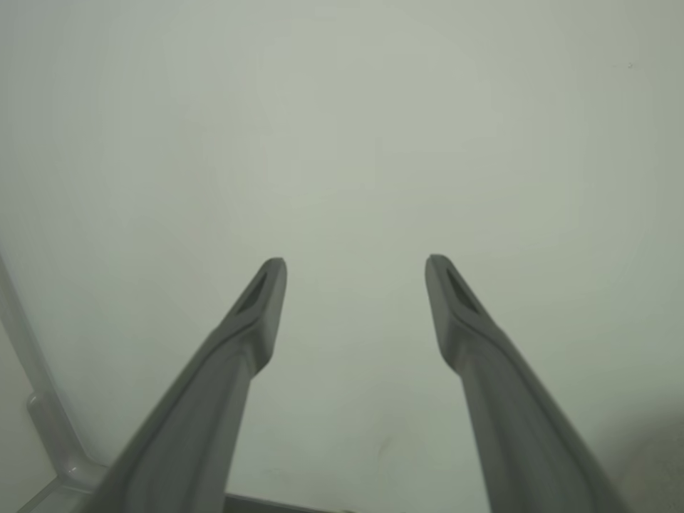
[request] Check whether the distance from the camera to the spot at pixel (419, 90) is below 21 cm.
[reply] no
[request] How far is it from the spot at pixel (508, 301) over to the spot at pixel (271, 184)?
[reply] 27.0 cm or so.
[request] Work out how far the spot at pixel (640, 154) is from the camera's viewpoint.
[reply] Roughly 27.4 cm from the viewpoint.
